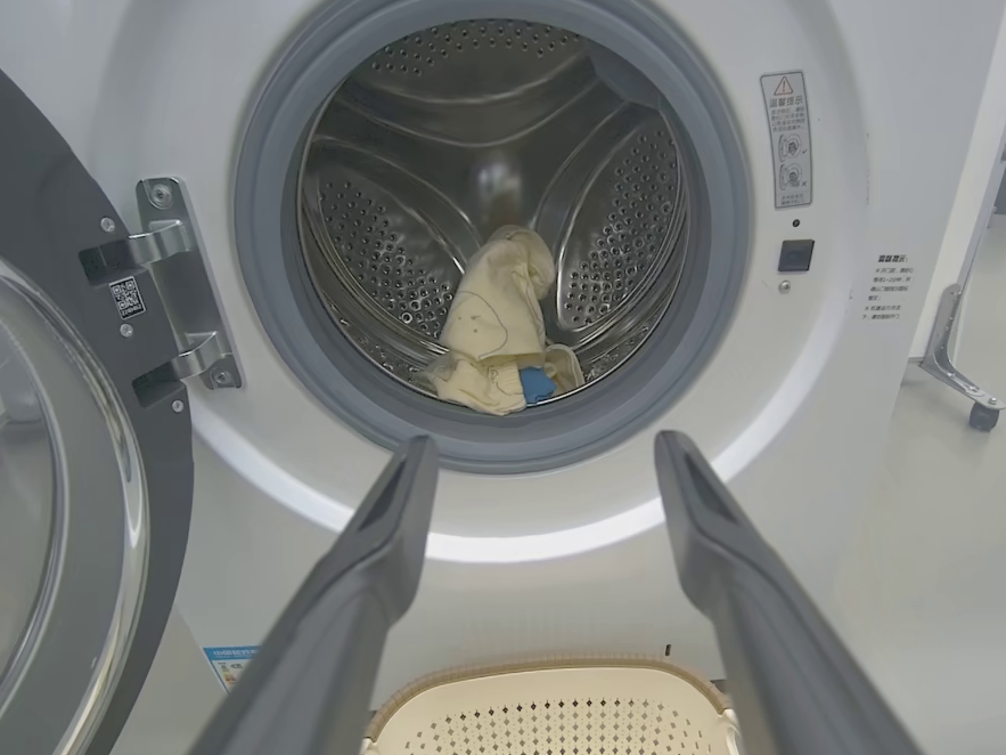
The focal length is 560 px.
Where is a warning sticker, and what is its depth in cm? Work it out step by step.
Position in the image: (786, 100)
Edge pixels: (782, 73), (797, 205)
Span in the image = sqrt((797 - 782)**2 + (205 - 73)**2) = 133 px
Physical span ~ 7.2 cm
Depth = focal length * physical span / span in the image = 560 * 7.2 / 133 = 30.3 cm
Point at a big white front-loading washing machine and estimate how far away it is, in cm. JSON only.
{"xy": [285, 217], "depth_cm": 32.6}
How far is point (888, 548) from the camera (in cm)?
84.2
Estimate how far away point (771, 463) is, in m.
0.402
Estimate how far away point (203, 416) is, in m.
0.365
